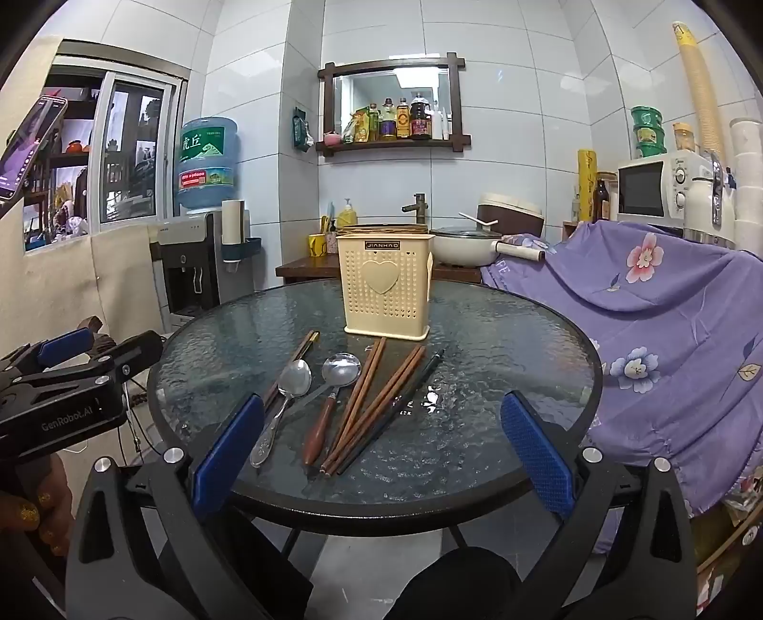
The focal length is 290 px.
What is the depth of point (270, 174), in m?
1.088
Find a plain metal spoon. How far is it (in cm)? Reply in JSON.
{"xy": [295, 379], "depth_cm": 31.6}
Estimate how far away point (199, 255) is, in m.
0.948
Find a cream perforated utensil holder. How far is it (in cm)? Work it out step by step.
Pixel: (385, 270)
Edge pixels: (342, 285), (429, 287)
Span in the image = sqrt((429 - 342)^2 + (287 - 285)^2) = 87 px
Actual span: about 13.4 cm
Depth = focal length * actual span / span in the image = 290 * 13.4 / 87 = 44.7 cm
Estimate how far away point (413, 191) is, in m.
1.377
